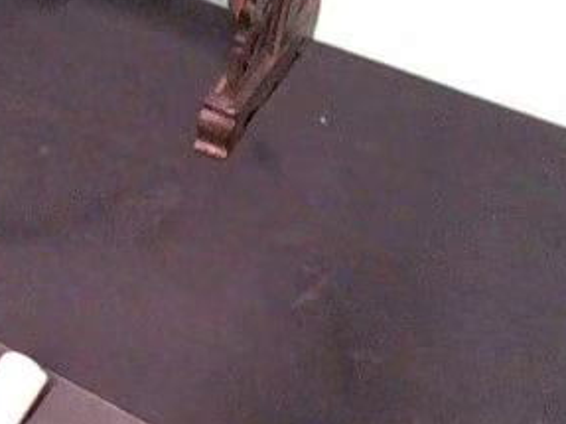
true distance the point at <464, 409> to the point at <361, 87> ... 15.8 cm
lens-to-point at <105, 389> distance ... 21.9 cm
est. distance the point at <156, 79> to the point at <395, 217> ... 11.5 cm
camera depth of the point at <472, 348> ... 25.7 cm
